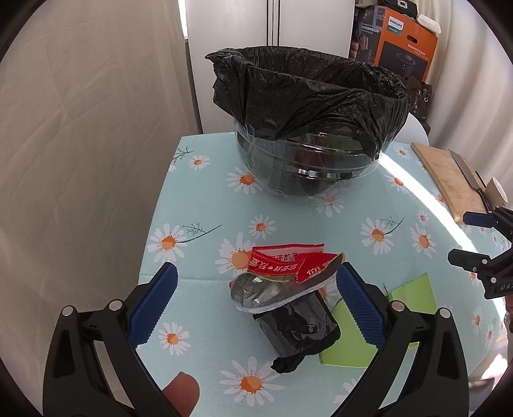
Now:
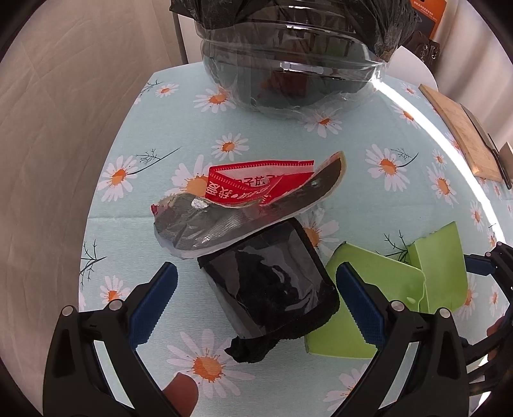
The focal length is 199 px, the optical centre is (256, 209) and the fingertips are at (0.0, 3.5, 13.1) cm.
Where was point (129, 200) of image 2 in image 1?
[182, 264]
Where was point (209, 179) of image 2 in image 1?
[251, 255]
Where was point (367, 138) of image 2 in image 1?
[362, 213]
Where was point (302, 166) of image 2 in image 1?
[316, 248]
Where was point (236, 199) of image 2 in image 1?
[273, 271]
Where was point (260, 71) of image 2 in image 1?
[288, 173]
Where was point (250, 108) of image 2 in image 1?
[275, 193]
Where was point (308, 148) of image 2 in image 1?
[319, 229]
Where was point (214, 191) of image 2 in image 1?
[255, 264]
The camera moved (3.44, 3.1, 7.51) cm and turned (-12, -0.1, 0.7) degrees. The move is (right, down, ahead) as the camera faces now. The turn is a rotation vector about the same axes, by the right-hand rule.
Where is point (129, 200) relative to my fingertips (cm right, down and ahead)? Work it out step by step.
Same point in image 1: (182, 264)
Lens distortion: too large to triangulate
Estimated depth ≈ 16.9 cm
Right of the camera ≈ -12.7 cm
Down from the camera ≈ -0.9 cm
Offset = (right, down, depth) − fingertips = (-12.7, -0.9, 16.9) − (0.0, 3.5, 13.1) = (-12.7, -4.4, 3.8) cm
Between the fingers? no
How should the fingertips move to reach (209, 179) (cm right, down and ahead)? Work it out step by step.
Same point in image 1: (251, 255)
Lens distortion: small
Corrected for the turn = (251, 255) rotated by (12, 0.1, -0.7) degrees = (252, 213)
Parallax in x = 252 − 209 = 43 px
Pixels from centre = 252 − 256 = -4 px
Depth = (focal length × move right − pixels from centre × move ahead) ÷ parallax = (199 × 3.44 − (-4) × 7.51) ÷ 43 = (684.56 − (-30.04)) ÷ 43 = 714.6 ÷ 43 = 16.6 cm
Right of the camera ≈ -4.1 cm
Down from the camera ≈ -2.5 cm
Offset = (right, down, depth) − fingertips = (-4.1, -2.5, 16.6) − (0.0, 3.5, 13.1) = (-4.1, -6.0, 3.5) cm
Between the fingers? no
